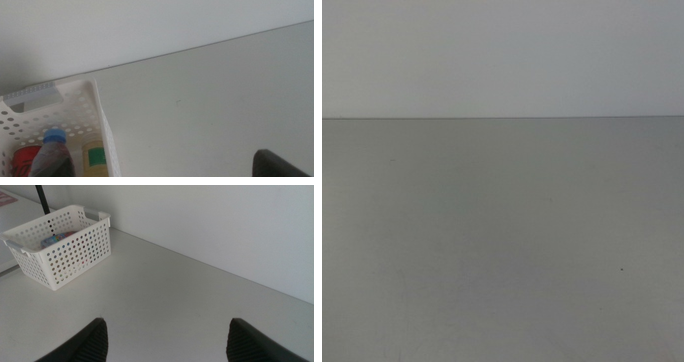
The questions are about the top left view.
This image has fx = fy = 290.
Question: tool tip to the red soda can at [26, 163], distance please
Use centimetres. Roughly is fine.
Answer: The gap from the gripper tips to the red soda can at [26, 163] is around 36 cm.

